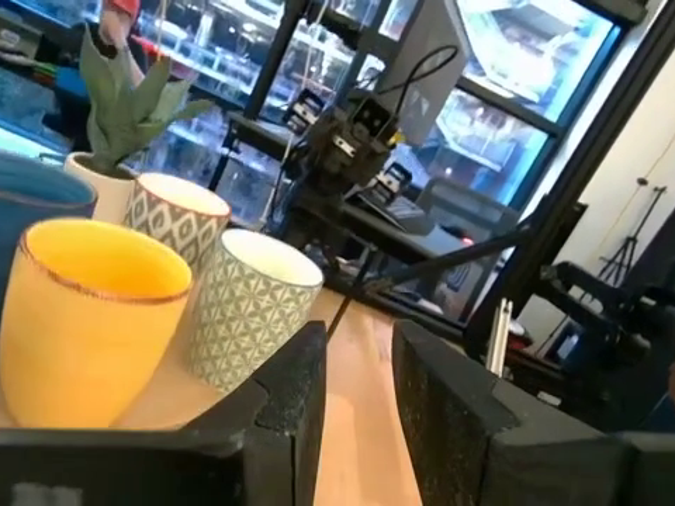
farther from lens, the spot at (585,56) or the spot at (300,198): The spot at (585,56)
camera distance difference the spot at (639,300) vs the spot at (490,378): 68.8 cm
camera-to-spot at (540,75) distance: 279.9 cm
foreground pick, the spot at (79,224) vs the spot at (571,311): The spot at (79,224)
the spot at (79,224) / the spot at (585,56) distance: 316.6 cm
